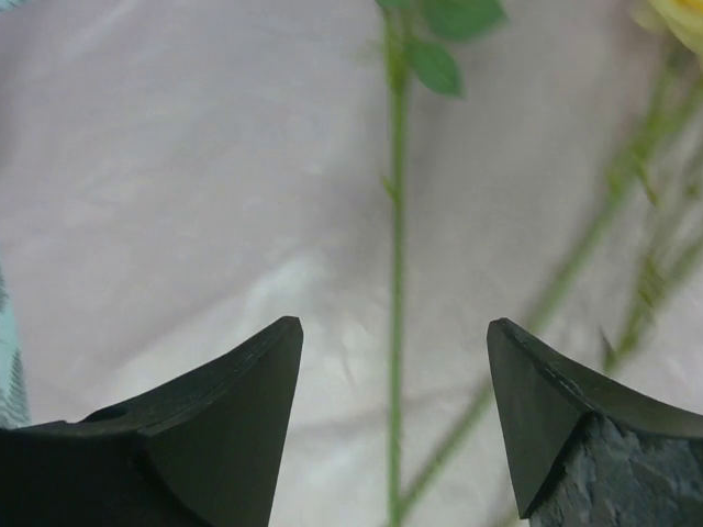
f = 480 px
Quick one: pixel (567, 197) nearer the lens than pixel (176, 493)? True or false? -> False
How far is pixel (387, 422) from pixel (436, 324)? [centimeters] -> 6.1 cm
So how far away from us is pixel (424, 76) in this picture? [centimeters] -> 24.4 cm
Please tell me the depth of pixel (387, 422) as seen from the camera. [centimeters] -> 26.1 cm
